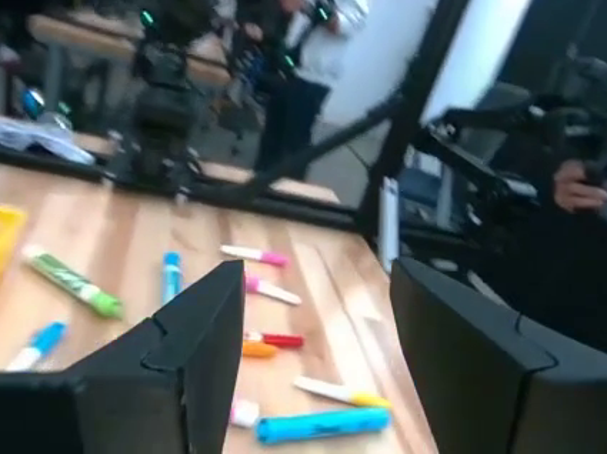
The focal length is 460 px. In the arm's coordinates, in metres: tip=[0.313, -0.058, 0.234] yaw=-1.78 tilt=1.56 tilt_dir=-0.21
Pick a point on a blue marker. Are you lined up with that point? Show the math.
Blue marker: pixel (357, 420)
Going straight down, the gripper lands: below the picture
Gap right in the picture ≈ 0.114 m
Gap up in the picture ≈ 0.204 m
Picture right, in the arm's axes = (cos(yaw), sin(yaw)) = (cos(-1.78), sin(-1.78)) = (-0.208, -0.978)
Picture up, in the arm's axes = (-sin(yaw), cos(yaw)) = (0.978, -0.208)
Move = gap right × picture right + gap up × picture up = 0.114 × (-0.208, -0.978) + 0.204 × (0.978, -0.208) = (0.176, -0.154) m
Goal = tip + move = (0.313, -0.058) + (0.176, -0.154) = (0.489, -0.212) m
Length of the move = √(0.176² + (-0.154)²) = 0.234 m
Lined up (within 0.02 m)? 0.234 ≥ 0.02, so no
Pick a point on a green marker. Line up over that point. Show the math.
Green marker: pixel (43, 261)
Going straight down, the gripper lands: below the picture
Gap right in the picture ≈ -0.200 m
Gap up in the picture ≈ 0.309 m
Picture right, in the arm's axes = (cos(yaw), sin(yaw)) = (cos(-1.78), sin(-1.78)) = (-0.208, -0.978)
Picture up, in the arm's axes = (-sin(yaw), cos(yaw)) = (0.978, -0.208)
Move = gap right × picture right + gap up × picture up = -0.200 × (-0.208, -0.978) + 0.309 × (0.978, -0.208) = (0.344, 0.131) m
Goal = tip + move = (0.313, -0.058) + (0.344, 0.131) = (0.657, 0.073) m
Length of the move = √(0.344² + 0.131²) = 0.368 m
Lined up already (within 0.02 m)? 0.368 ≥ 0.02, so no
